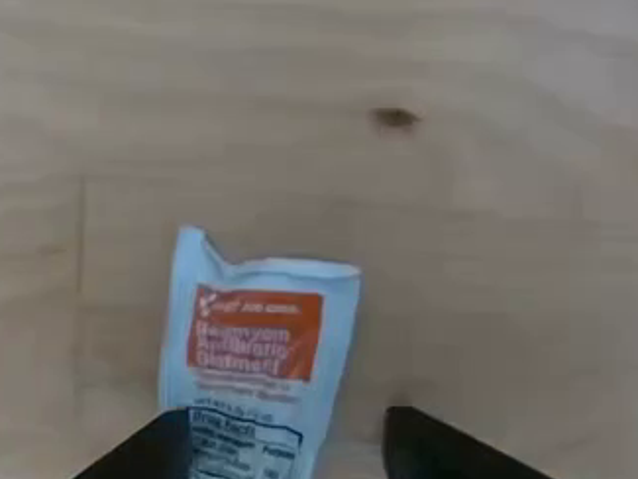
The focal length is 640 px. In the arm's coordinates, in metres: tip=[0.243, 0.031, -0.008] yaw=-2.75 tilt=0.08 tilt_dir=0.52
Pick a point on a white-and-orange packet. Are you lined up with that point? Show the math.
White-and-orange packet: at (254, 417)
Where the gripper would land: (287, 430)
Error right in the picture ≈ -0.006 m
Error up in the picture ≈ 0.004 m
Picture right, in the arm's axes = (cos(yaw), sin(yaw)) = (cos(-2.75), sin(-2.75)) = (-0.924, -0.382)
Picture up, in the arm's axes = (-sin(yaw), cos(yaw)) = (0.382, -0.924)
Move = error right × picture right + error up × picture up = -0.006 × (-0.924, -0.382) + 0.004 × (0.382, -0.924) = (0.007, -0.001) m
Target = tip + move = (0.243, 0.031) + (0.007, -0.001) = (0.250, 0.030) m
Distance to move = √(0.007² + (-0.001)²) = 0.007 m
Lined up (within 0.02 m)? 0.007 < 0.02, so yes
